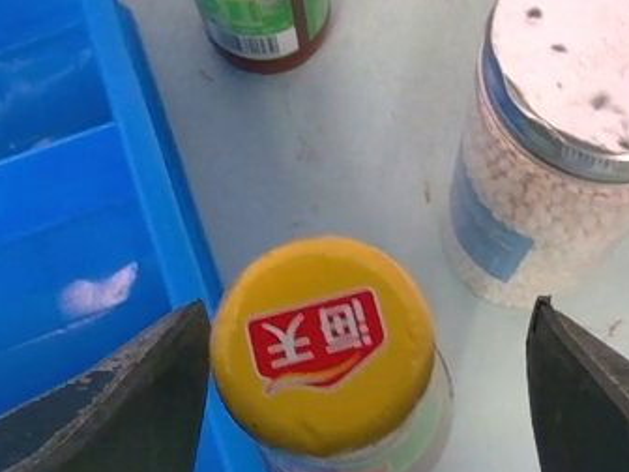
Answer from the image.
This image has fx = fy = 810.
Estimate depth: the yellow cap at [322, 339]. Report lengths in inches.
Around 4.6 inches.
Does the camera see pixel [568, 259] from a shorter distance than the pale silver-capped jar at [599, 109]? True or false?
False.
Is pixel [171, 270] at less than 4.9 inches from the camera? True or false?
False.
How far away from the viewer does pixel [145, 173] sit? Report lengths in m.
It's roughly 0.239 meters from the lens.
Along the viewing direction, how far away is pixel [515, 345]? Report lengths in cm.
30.1 centimeters, roughly.
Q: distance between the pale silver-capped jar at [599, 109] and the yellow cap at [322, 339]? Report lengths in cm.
Around 8.8 centimeters, point to point.
